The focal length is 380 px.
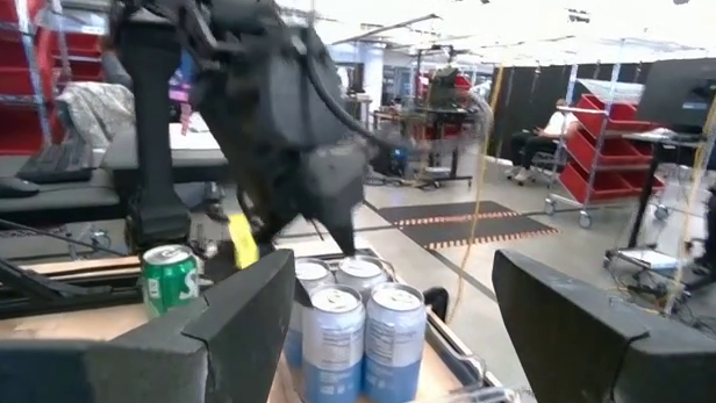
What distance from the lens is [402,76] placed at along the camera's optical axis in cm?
542.1

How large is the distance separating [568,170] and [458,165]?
1682 mm

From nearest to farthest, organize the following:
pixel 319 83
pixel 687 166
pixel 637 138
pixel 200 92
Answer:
pixel 319 83 < pixel 200 92 < pixel 687 166 < pixel 637 138

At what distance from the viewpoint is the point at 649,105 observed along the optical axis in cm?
261.5

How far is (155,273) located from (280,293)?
1.365 feet

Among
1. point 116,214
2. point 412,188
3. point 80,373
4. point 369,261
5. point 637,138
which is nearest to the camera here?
point 80,373

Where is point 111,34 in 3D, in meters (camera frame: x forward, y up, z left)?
(0.446, 0.200, 0.295)

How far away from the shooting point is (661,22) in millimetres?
4128

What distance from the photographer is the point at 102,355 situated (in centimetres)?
4.0

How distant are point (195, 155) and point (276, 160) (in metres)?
0.781

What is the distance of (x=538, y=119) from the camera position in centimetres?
495.3

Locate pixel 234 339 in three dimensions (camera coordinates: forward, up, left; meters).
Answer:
(0.071, -0.026, 0.023)

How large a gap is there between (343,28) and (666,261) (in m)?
4.497

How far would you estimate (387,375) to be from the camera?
1.300ft

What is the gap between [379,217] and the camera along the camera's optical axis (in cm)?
363.0

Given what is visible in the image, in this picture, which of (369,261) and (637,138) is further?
(637,138)

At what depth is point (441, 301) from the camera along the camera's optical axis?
1.986ft

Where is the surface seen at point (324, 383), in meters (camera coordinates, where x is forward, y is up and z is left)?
(0.389, -0.188, 0.034)

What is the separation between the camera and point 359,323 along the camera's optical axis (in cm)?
38.3

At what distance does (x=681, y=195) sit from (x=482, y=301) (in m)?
2.448

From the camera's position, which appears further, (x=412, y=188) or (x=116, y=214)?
(x=412, y=188)

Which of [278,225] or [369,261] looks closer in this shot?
[278,225]

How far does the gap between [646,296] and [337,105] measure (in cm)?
301.6
